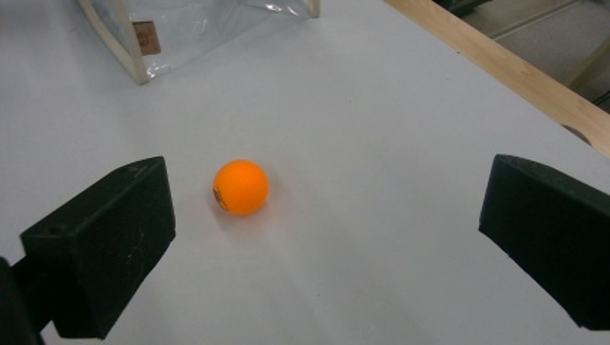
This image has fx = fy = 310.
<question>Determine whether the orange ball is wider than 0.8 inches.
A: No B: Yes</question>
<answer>B</answer>
